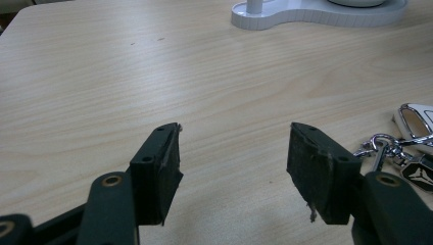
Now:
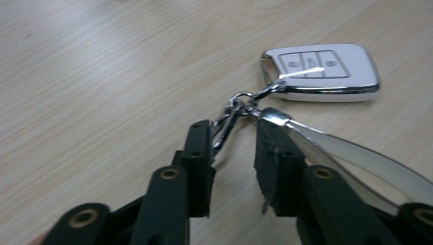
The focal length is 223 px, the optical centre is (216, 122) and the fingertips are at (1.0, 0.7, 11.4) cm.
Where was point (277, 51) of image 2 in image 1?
[419, 106]
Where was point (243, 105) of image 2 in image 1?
[388, 147]
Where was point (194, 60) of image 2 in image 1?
[321, 95]
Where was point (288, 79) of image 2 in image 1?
out of view
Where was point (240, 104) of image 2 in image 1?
[386, 145]
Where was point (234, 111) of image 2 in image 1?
[381, 150]
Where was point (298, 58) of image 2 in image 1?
out of view
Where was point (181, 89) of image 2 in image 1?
[310, 116]
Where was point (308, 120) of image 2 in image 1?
out of view
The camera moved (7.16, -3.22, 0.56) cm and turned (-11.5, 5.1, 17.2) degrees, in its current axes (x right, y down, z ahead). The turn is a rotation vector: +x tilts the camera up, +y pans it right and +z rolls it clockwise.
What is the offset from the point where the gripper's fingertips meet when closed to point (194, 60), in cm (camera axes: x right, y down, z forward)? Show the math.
Same point in image 1: (321, 95)
Lens distortion: small
With the camera's turn undone = (321, 95) rotated by (11.5, -5.1, -17.2) degrees = (284, 22)
Shift in x = 284 - 194 = 90 px
Pixels from centre = 284 - 216 = 68 px
Depth = (focal length * move right - pixels from centre * move ahead) / shift = (223 * 7.16 - 68 * 0.56) / 90 = (1596.68 - 38.08) / 90 = 1558.6 / 90 = 17.3 cm
Right of the camera = (x - centre x) * depth / focal length = (194 - 216) * 17.3 / 223 = -1.7 cm
Down from the camera = (y - centre y) * depth / focal length = (60 - 122) * 17.3 / 223 = -4.8 cm
Offset = (right, down, depth) - fingertips = (-1.7, -4.8, 17.3) - (1.0, 0.7, 11.4) = (-2.7, -5.5, 5.9) cm
Is that point where the fingertips would close? no
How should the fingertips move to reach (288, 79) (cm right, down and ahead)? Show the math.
Same point in image 1: out of view, so can't triangulate
Depth by eye: about 12.9 cm
Right of the camera = (x - centre x) * depth / focal length = (288 - 216) * 12.9 / 223 = 4.2 cm
Down from the camera = (y - centre y) * depth / focal length = (79 - 122) * 12.9 / 223 = -2.5 cm
Offset = (right, down, depth) - fingertips = (4.2, -2.5, 12.9) - (1.0, 0.7, 11.4) = (3.2, -3.2, 1.5) cm
Is that point where the fingertips would close? no
